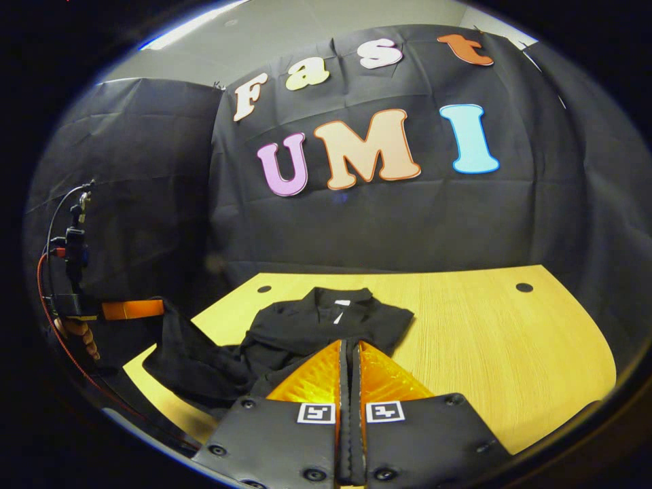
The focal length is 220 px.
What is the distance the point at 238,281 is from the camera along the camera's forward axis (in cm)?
134.7

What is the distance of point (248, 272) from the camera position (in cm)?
127.3

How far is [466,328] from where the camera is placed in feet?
1.20

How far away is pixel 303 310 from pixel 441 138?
2.523 ft

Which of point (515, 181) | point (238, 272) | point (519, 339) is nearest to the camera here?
point (519, 339)

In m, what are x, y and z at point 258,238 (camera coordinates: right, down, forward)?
(-0.357, -0.041, 1.150)

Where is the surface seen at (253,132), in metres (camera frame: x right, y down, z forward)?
(-0.375, -0.653, 0.971)

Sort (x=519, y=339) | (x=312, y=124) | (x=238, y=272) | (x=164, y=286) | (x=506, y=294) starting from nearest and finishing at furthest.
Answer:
1. (x=519, y=339)
2. (x=506, y=294)
3. (x=312, y=124)
4. (x=164, y=286)
5. (x=238, y=272)

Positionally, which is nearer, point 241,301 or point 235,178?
point 241,301

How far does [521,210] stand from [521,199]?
0.147 ft

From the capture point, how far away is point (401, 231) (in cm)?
80.6

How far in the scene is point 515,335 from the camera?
28.6 centimetres

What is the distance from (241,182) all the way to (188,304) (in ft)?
2.81

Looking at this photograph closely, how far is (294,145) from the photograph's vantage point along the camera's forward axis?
0.90 meters

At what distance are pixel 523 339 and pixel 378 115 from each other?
0.89 metres

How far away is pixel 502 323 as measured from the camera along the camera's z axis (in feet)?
1.10

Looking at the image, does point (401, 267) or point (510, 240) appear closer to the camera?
point (510, 240)

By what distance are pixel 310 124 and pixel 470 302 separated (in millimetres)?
941

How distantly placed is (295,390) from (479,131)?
2.918ft

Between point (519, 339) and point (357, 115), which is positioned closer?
point (519, 339)

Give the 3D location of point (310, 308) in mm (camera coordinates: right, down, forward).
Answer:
(-40, 182, 545)

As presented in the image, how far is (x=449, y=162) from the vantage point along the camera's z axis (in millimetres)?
645

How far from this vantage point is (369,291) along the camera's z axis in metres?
0.59
